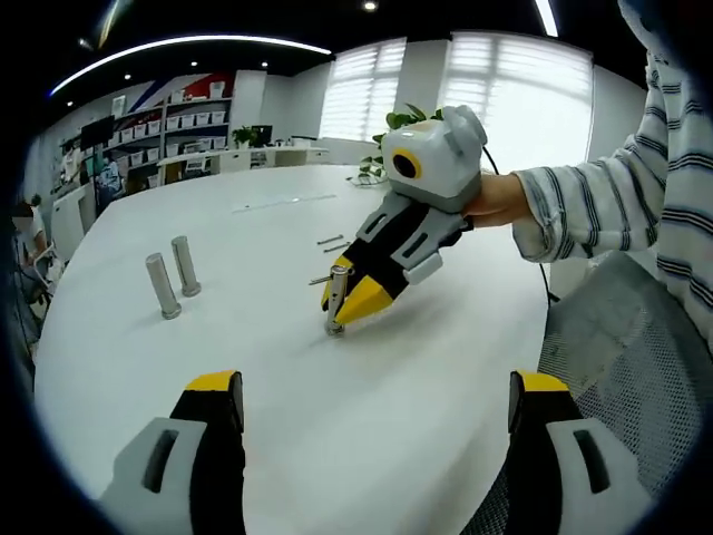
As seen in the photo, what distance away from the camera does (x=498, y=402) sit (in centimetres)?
16.1

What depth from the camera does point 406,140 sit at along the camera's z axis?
151 millimetres

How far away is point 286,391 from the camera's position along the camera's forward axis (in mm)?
149

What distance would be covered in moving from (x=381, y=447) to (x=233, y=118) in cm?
550.6

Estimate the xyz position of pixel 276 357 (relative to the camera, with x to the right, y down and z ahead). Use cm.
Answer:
(-7.8, 7.0, 17.4)

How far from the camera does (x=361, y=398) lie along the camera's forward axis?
0.157 metres

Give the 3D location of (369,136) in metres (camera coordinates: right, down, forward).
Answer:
(-0.040, -1.982, 3.052)

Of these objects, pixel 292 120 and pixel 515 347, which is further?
pixel 292 120

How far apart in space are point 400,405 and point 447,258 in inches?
11.42

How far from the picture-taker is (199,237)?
1.044 ft

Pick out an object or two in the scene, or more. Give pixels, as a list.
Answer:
- chair (625,368)

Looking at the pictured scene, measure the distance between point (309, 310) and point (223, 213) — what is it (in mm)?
356

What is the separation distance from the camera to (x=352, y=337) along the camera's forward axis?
21.0 cm

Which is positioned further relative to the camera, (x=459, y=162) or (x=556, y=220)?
(x=556, y=220)

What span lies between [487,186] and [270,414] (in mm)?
253

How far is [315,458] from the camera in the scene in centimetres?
11.0

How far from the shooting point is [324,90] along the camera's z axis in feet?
10.976

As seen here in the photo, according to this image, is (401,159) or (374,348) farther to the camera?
(374,348)
